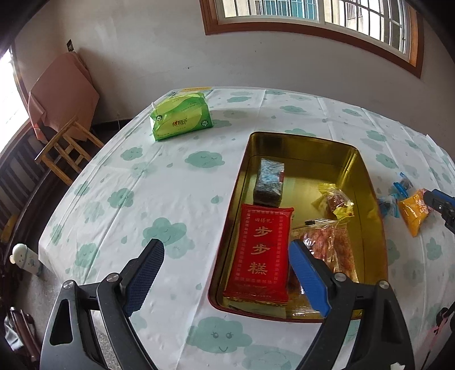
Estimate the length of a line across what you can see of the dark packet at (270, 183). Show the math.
Actual size ≈ 3.4 cm
Edge pixels: (256, 181), (282, 185)
Apparent size = √((282 - 256)² + (185 - 181)²) = 26 px
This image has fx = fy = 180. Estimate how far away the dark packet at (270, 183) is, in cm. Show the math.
Distance = focal length × actual size / apparent size = 180 × 3.4 / 26 = 23.5 cm
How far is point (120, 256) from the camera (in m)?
0.21
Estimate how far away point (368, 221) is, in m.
0.17
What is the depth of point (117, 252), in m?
0.21
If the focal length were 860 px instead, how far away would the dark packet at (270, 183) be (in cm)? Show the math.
Distance = focal length × actual size / apparent size = 860 × 3.4 / 26 = 112.5 cm
